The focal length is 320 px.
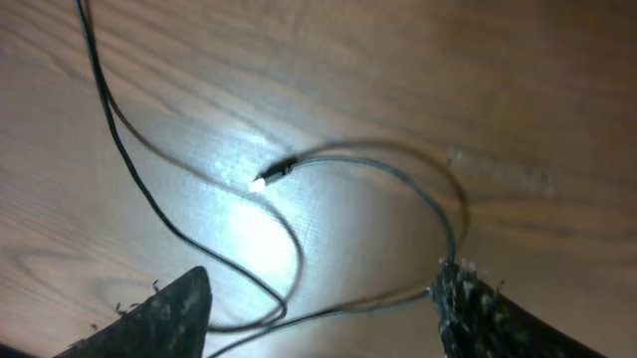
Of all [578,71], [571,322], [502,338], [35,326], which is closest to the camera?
[502,338]

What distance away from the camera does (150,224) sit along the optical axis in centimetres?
29.9

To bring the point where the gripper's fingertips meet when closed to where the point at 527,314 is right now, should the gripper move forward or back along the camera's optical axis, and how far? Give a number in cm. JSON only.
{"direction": "back", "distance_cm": 2.7}

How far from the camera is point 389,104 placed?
22.6 cm

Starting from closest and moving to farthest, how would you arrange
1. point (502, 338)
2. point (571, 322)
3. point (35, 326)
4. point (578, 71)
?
point (502, 338) → point (578, 71) → point (571, 322) → point (35, 326)

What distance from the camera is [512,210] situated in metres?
0.24

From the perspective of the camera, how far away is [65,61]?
0.25 m

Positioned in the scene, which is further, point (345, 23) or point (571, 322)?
point (571, 322)

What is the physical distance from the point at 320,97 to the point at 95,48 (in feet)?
0.58

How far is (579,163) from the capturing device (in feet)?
0.73

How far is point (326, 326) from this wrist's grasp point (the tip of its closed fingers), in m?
0.25

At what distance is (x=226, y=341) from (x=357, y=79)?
0.30m

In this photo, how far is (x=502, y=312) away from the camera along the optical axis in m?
0.07

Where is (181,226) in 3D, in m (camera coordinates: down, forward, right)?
(0.045, 0.295, -0.122)

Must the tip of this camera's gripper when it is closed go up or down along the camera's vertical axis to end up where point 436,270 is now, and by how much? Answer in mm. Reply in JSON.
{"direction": "down", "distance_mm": 44}

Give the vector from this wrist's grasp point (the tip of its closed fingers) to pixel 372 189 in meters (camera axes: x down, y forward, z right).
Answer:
(-0.026, 0.157, 0.045)

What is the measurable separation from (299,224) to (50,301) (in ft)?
1.05

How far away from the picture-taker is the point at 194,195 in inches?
10.99

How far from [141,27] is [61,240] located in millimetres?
237

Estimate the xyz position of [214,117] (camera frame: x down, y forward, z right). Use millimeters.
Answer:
(-46, 249, -78)

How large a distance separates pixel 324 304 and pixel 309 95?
0.19 m

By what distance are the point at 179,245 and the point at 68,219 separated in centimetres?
11.7

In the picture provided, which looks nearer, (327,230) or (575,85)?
(575,85)

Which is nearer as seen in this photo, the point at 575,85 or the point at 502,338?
the point at 502,338

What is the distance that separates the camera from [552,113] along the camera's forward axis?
212 millimetres

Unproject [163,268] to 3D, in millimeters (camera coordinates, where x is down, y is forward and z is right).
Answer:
(91, 319, -150)

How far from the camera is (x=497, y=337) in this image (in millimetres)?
71
